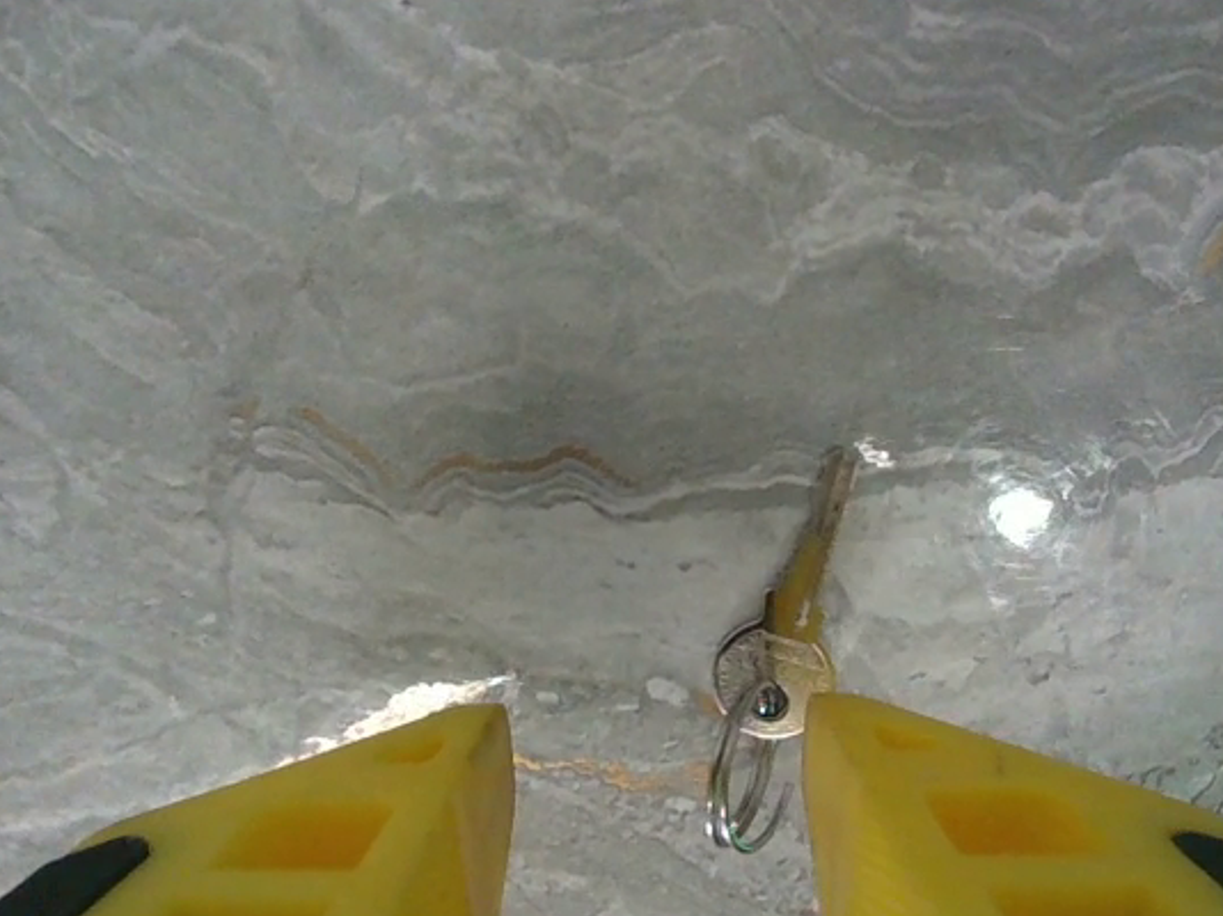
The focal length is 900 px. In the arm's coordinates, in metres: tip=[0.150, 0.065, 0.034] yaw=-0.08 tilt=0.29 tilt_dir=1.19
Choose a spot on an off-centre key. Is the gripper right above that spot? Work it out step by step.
Off-centre key: at (793, 601)
Spot straight below the gripper: (642, 641)
Gap right in the picture: about 0.021 m
Gap up in the picture: about 0.004 m
Picture right, in the arm's axes = (cos(yaw), sin(yaw)) = (cos(-0.08), sin(-0.08)) = (0.997, -0.080)
Picture up, in the arm's axes = (-sin(yaw), cos(yaw)) = (0.080, 0.997)
Move = gap right * picture right + gap up * picture up = 0.021 * (0.997, -0.080) + 0.004 * (0.080, 0.997) = (0.021, 0.002) m
New position = tip + move = (0.150, 0.065) + (0.021, 0.002) = (0.171, 0.067) m
Distance to move = sqrt(0.021^2 + 0.002^2) = 0.021 m
Lined up (within 0.02 m)? 0.021 >= 0.02, so no
